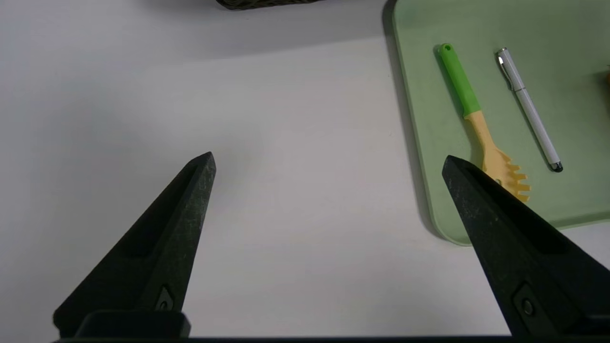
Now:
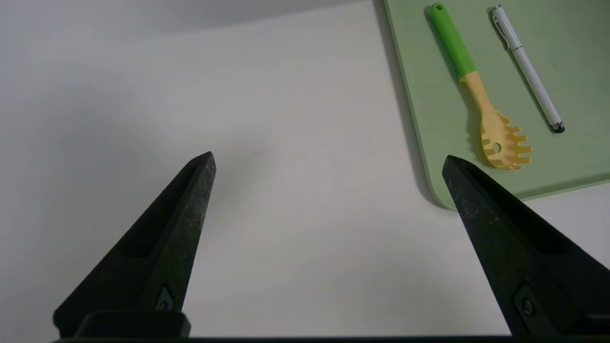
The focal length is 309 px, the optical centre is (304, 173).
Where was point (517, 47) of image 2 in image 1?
[521, 89]
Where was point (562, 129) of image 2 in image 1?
[561, 169]
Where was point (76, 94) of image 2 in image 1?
[100, 115]
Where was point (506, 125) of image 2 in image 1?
[507, 162]
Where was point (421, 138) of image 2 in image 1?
[426, 172]
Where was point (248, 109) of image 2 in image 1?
[262, 137]
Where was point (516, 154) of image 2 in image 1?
[516, 191]
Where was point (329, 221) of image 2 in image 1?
[334, 248]
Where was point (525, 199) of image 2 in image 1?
hidden
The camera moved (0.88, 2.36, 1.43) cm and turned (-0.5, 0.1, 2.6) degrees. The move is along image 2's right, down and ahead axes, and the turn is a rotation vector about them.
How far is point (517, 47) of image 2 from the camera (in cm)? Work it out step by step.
In image 1: (521, 89)
Lens distortion: small
Without the rotation = (521, 89) rotated by (0.5, -0.1, -2.6) degrees = (517, 76)
Disparity in y = 76 - 47 = 29 px
Pixels from centre = 76 - 173 = -97 px
Depth = (focal length * move down - pixels from centre * move ahead) / disparity = (309 * 2.36 - (-97) * 1.43) / 29 = (729.24 - (-138.71)) / 29 = 867.95 / 29 = 29.9 cm
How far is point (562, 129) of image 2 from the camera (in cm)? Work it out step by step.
In image 1: (561, 169)
Lens distortion: small
Without the rotation = (561, 169) rotated by (0.5, -0.1, -2.6) degrees = (560, 155)
Disparity in y = 155 - 129 = 26 px
Pixels from centre = 155 - 173 = -18 px
Depth = (focal length * move down - pixels from centre * move ahead) / disparity = (309 * 2.36 - (-18) * 1.43) / 26 = (729.24 - (-25.74)) / 26 = 754.98 / 26 = 29.0 cm
